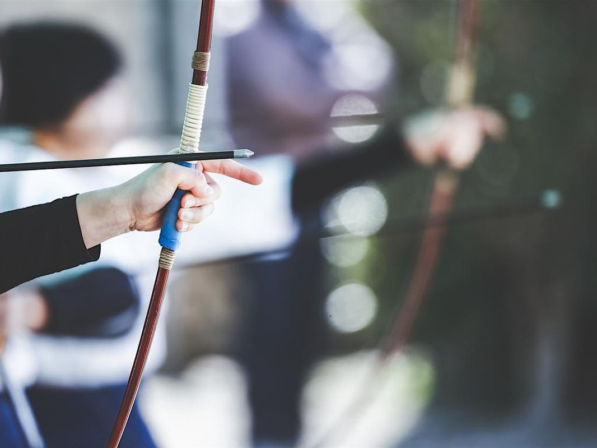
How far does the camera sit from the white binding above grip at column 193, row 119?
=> 118.5 cm.
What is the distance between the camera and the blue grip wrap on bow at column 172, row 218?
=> 119.3 cm.
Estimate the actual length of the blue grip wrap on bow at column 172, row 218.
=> 10.1 cm.
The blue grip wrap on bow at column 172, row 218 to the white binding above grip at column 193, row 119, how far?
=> 11.8 cm.
